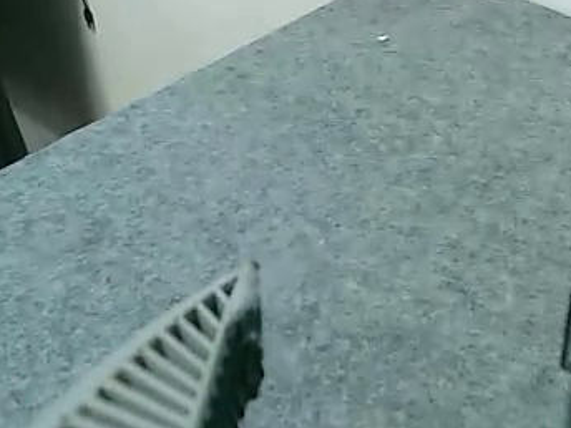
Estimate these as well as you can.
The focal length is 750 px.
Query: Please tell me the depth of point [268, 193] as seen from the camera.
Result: 15.0in
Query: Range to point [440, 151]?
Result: 15.4in
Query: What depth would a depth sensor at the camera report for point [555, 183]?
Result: 14.4in
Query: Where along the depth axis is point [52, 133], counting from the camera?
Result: 51.7in
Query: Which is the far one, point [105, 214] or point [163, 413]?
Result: point [105, 214]
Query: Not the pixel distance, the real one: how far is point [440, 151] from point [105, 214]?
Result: 6.9in
